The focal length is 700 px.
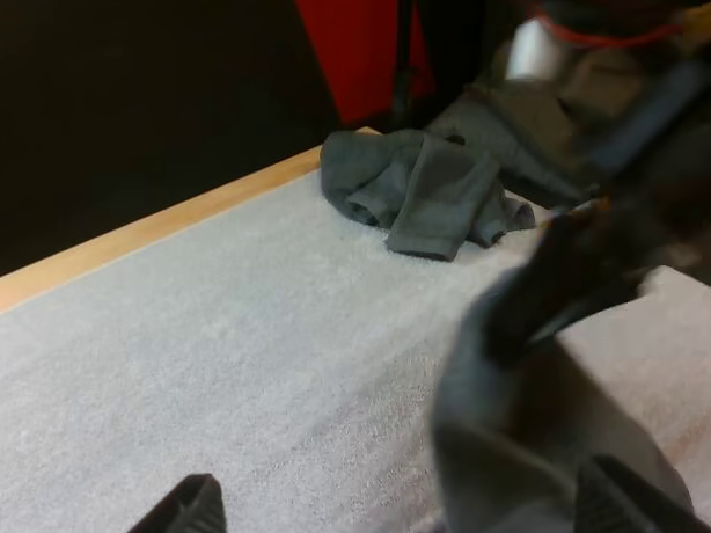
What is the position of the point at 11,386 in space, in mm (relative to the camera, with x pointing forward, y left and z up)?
(568, 274, -96)

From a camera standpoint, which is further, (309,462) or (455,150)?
(455,150)

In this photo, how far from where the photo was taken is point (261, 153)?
3.329 feet

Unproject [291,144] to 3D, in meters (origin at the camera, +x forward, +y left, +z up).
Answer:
(1.044, 0.095, 0.180)

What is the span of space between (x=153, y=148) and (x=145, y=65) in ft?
0.34

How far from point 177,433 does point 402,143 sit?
1.309 ft

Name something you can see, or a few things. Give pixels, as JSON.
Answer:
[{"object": "held towel", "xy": [499, 439]}]

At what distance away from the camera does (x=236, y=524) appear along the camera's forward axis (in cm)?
46.7

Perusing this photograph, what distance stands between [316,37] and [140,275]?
18.46 inches

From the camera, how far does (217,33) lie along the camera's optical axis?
87.9 centimetres

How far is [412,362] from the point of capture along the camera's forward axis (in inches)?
22.85

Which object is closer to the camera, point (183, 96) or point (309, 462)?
point (309, 462)

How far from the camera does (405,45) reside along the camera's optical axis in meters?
1.06

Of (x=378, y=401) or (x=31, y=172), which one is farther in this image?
(x=31, y=172)

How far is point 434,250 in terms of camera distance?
0.70 meters

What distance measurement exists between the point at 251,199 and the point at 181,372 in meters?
0.28

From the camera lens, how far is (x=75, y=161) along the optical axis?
0.83 m

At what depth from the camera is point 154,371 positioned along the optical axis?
1.893 feet
